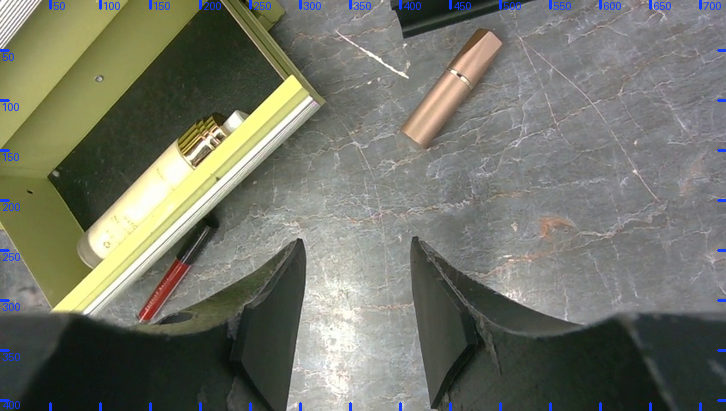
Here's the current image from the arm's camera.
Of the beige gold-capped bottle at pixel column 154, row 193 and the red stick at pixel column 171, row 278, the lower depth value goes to the beige gold-capped bottle.
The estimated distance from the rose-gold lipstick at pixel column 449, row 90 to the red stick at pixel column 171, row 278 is 10 inches.
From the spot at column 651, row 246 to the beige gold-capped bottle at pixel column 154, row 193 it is 12 inches.
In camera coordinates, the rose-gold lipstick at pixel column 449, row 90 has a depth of 9 inches.
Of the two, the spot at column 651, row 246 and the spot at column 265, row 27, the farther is the spot at column 265, row 27.
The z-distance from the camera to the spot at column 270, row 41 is 9 inches.
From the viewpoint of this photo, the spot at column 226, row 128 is 10 inches away.
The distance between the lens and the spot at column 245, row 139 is 8 inches.
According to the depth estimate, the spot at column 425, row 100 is 9 inches from the camera.
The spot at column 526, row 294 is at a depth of 9 inches.
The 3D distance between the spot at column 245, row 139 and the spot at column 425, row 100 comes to 4 inches.
